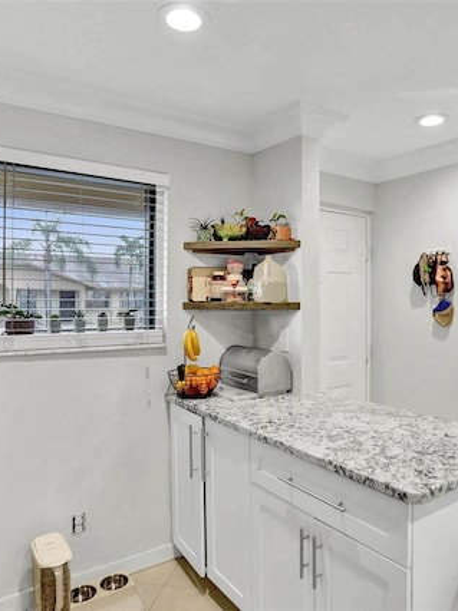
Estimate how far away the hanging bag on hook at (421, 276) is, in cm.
316.8
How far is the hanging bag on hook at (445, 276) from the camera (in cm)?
306.6
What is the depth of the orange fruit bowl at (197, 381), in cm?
245.1
